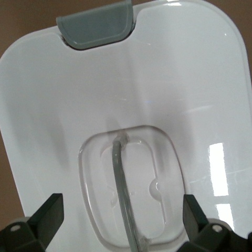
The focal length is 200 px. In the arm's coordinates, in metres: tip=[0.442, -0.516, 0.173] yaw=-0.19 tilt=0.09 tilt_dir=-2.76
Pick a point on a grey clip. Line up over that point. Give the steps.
Grey clip: pixel (94, 23)
Going straight down, the gripper lands at: (127, 190)
Gap right in the image: about -0.023 m
Gap up in the image: about 0.147 m
Image right, in the arm's axes = (cos(yaw), sin(yaw)) = (cos(-0.19), sin(-0.19)) = (0.982, -0.189)
Image up, in the arm's axes = (-sin(yaw), cos(yaw)) = (0.189, 0.982)
Move = gap right * image right + gap up * image up = -0.023 * (0.982, -0.189) + 0.147 * (0.189, 0.982) = (0.005, 0.149) m
Target = tip + move = (0.442, -0.516) + (0.005, 0.149) = (0.447, -0.367) m
Distance to move = sqrt(0.005^2 + 0.149^2) = 0.149 m
Lined up already (within 0.02 m)? 0.149 >= 0.02, so no
